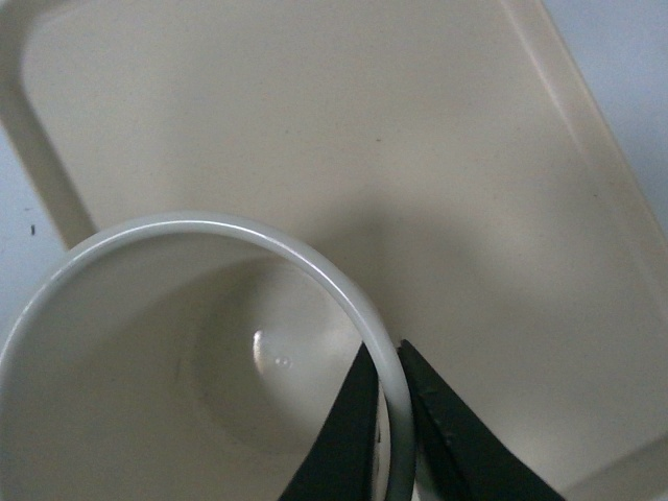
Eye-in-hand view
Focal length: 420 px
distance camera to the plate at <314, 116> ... 18.6 cm
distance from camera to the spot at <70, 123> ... 18.4 cm
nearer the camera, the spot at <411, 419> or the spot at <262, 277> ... the spot at <411, 419>
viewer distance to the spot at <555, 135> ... 18.5 cm
